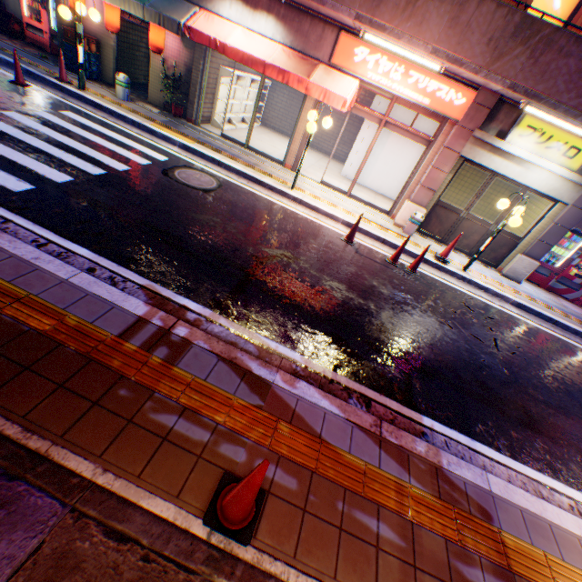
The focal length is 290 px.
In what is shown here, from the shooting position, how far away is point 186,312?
402cm

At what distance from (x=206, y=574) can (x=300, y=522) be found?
0.80 metres

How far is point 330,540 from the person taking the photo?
2410mm

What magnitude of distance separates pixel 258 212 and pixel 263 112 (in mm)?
10679

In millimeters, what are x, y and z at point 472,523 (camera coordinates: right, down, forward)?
(1833, 2347, 2939)

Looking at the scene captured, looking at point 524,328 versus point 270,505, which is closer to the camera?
point 270,505

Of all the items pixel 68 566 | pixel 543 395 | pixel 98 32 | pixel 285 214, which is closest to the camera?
pixel 68 566

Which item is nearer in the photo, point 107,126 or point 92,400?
point 92,400

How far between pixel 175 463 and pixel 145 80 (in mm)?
16473

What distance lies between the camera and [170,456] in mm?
2471

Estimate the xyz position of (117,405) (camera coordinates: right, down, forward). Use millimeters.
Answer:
(-1566, 1032, 2631)

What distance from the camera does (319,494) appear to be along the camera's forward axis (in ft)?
8.70

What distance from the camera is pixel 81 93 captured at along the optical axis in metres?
9.09

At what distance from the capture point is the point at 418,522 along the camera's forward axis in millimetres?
2764

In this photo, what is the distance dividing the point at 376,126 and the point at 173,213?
9.56 m

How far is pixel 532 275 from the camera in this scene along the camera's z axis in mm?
10172

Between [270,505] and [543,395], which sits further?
[543,395]

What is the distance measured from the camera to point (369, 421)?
11.3ft

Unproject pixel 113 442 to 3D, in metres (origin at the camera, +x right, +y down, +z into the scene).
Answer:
(-1.47, 1.25, 2.40)

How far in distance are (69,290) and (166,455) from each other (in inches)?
89.0

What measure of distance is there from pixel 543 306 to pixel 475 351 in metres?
5.05

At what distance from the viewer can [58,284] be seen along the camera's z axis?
3.40m

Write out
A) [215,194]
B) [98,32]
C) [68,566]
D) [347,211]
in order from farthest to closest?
[98,32]
[347,211]
[215,194]
[68,566]
